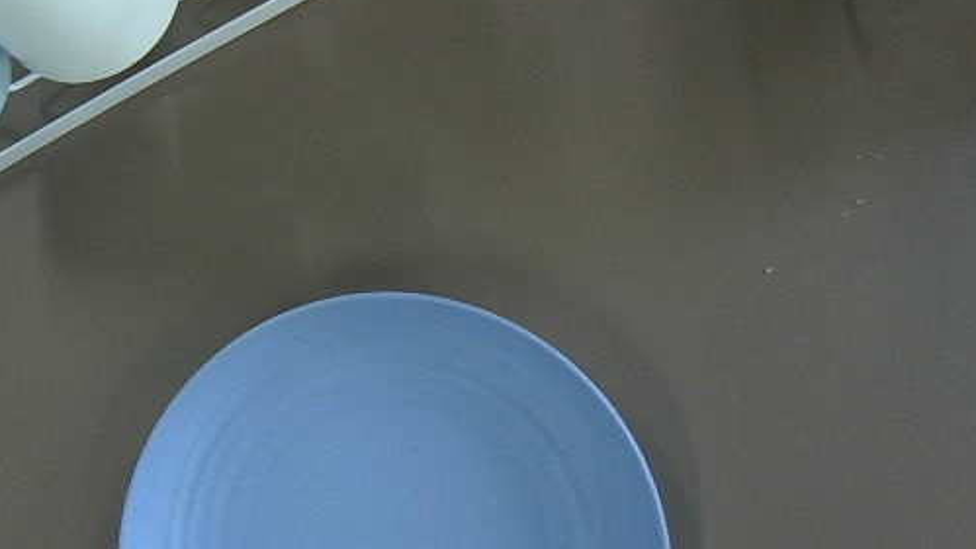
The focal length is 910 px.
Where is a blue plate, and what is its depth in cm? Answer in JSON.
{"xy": [396, 534], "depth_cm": 39.4}
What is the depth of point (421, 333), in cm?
39.1
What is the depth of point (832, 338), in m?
0.387
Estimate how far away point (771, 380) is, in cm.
38.8
